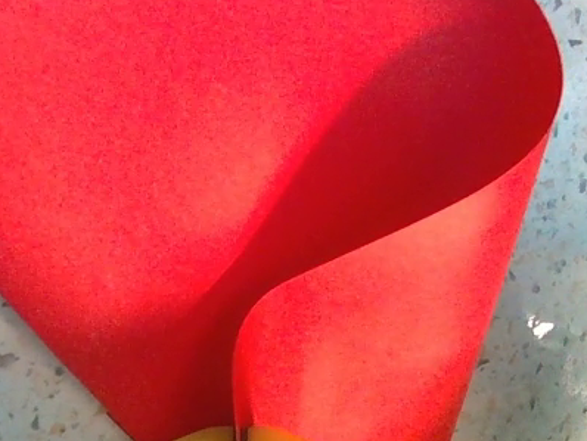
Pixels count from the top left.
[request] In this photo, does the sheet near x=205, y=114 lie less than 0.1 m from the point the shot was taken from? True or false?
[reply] true
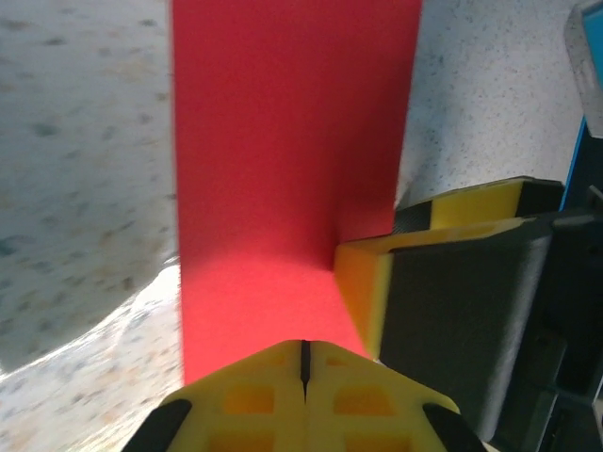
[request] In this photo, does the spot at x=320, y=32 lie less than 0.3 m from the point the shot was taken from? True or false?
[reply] true
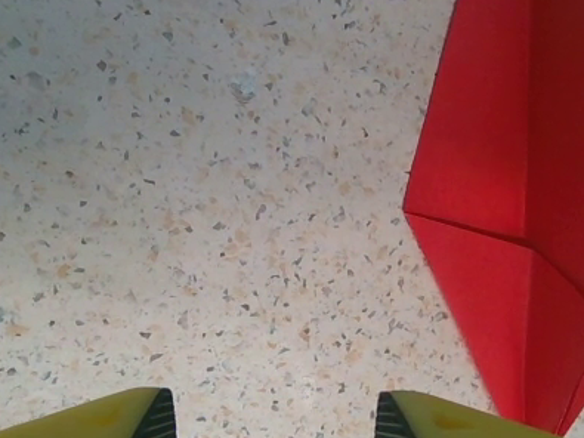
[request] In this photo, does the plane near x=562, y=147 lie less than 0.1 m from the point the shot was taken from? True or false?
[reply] false
